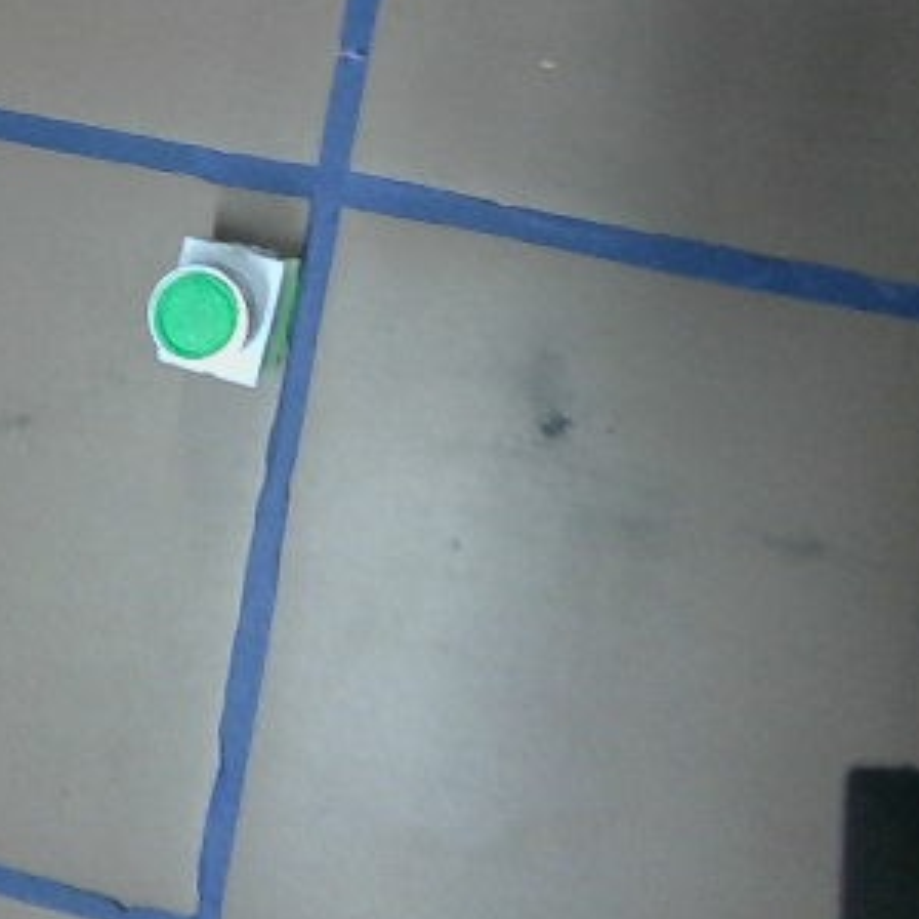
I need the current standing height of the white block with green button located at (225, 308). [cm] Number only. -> 6.2
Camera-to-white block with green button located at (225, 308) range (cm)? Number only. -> 37.2
